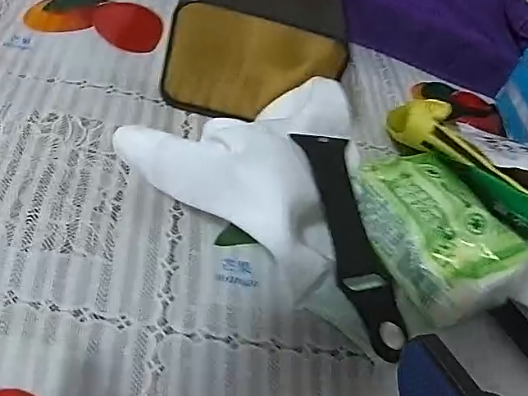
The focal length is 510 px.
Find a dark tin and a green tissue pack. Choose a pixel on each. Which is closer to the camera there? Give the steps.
Dark tin: at (257, 19), depth ~ 20.5 cm
Green tissue pack: at (436, 232), depth ~ 17.9 cm
Comparison: 17.9 < 20.5
Answer: green tissue pack
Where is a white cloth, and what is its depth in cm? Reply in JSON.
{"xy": [248, 158], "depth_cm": 17.0}
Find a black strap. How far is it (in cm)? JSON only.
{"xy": [350, 232], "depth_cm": 18.5}
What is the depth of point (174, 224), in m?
0.20
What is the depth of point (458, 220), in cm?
18.1
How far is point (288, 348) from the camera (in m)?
0.18
